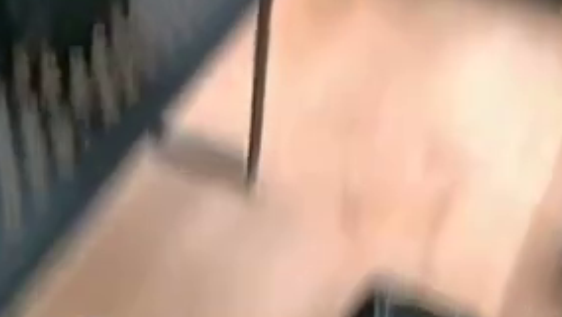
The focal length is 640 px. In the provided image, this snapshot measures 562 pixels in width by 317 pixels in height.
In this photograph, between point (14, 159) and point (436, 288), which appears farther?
point (436, 288)

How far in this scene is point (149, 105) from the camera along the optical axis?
0.27 m

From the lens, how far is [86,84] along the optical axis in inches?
10.87

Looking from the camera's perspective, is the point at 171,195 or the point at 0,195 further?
the point at 171,195

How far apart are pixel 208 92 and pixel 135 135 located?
267 mm

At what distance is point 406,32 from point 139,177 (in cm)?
29.0

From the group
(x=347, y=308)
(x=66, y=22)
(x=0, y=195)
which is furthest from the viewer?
(x=347, y=308)

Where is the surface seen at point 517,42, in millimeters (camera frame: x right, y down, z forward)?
(204, -100, 611)

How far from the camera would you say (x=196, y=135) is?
485 millimetres

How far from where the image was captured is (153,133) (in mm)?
267

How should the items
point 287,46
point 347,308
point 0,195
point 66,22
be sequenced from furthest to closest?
point 287,46 > point 347,308 > point 66,22 > point 0,195

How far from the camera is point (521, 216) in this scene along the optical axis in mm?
463

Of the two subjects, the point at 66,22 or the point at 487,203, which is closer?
the point at 66,22

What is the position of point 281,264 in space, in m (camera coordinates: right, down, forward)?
(-0.001, 0.068, 0.413)

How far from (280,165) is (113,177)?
23.1 centimetres

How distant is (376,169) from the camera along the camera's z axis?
0.48 m

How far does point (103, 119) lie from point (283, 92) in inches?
11.08

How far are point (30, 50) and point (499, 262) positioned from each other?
316mm

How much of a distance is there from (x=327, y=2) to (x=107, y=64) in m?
0.38

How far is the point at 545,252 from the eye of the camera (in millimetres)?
443

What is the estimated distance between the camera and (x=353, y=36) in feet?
1.96

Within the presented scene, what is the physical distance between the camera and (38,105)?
0.27 meters

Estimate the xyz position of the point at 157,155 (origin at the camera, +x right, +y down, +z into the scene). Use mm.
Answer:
(-92, -2, 468)
